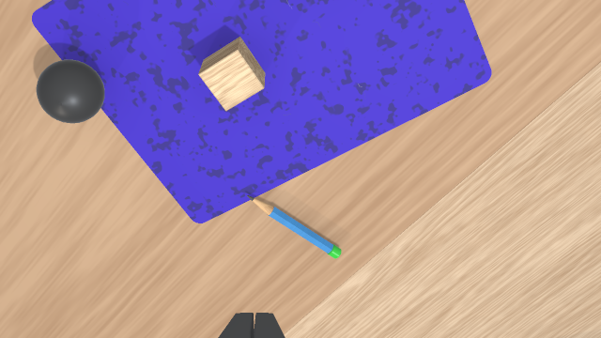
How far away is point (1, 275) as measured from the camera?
0.47 meters

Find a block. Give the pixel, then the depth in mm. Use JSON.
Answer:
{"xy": [232, 74], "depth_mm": 355}

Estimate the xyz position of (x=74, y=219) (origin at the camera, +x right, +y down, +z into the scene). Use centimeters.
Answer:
(-18.6, 4.1, 44.5)

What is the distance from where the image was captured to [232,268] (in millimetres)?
477

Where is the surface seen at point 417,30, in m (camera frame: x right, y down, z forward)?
(0.081, -0.097, 0.377)

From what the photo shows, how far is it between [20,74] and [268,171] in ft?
0.63

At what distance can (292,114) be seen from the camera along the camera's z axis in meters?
0.41

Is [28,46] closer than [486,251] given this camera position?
Yes

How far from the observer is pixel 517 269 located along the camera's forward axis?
66.34 inches

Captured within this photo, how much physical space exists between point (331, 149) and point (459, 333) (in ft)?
5.22

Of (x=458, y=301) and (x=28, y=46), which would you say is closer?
(x=28, y=46)

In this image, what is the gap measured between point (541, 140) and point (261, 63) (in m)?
1.27

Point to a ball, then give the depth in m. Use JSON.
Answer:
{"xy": [70, 91], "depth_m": 0.347}

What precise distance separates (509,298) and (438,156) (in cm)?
149.3

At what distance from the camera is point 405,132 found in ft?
1.37

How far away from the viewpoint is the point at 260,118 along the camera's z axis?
40.6 centimetres

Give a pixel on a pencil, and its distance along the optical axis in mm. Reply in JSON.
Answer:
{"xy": [298, 228], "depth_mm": 446}

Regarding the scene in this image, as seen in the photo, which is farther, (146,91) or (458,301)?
(458,301)

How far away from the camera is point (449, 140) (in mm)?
422

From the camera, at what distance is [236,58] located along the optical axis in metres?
0.35
